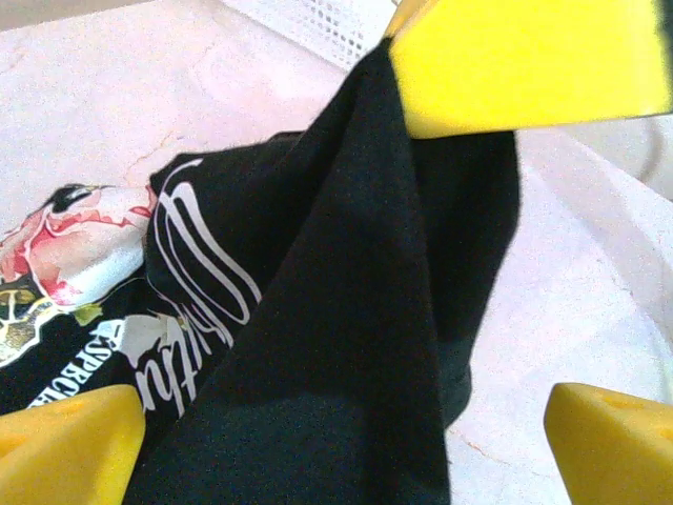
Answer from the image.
Operator: How far from the camera would you say the spot at pixel (441, 52) is? In mm, please. Just the number.
Robot: 63
Operator: What is the distance between the camera and the spot at pixel (596, 260)? In mm, please. Just the number.
Robot: 412
Operator: I'm trying to tell which is farther from the camera, the spot at pixel (216, 243) or the spot at pixel (567, 467).
Robot: spot at pixel (216, 243)
Operator: For my depth test, please say which of the spot at pixel (505, 99) and the spot at pixel (179, 45) is the farther object.
Robot: spot at pixel (179, 45)
Operator: What's the range from the camera to the spot at pixel (515, 287)? In mm, please. Just the number.
Robot: 369
Operator: What is the distance between the spot at pixel (441, 52) and the spot at pixel (567, 467), measured point to point? In mm, please. Just the number.
Robot: 86
Operator: What's the length of the vector from the spot at pixel (216, 243) to the spot at pixel (596, 260)? In mm, please. Just the number.
Robot: 421
